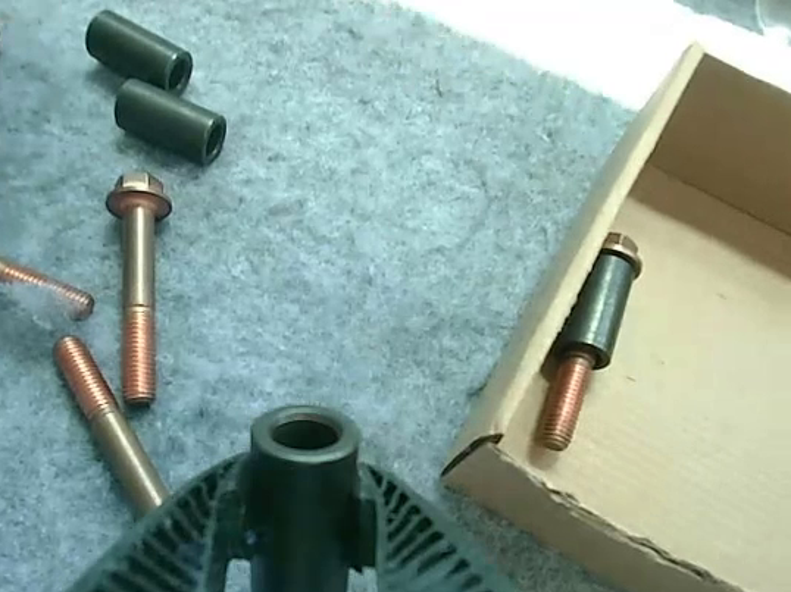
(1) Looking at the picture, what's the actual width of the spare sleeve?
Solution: 0.018 metres
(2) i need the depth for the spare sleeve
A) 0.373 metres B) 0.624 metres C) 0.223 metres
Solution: C
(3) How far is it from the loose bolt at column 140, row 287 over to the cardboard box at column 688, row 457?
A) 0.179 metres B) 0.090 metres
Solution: A
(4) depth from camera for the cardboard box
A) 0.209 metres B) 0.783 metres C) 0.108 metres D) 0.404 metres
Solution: A
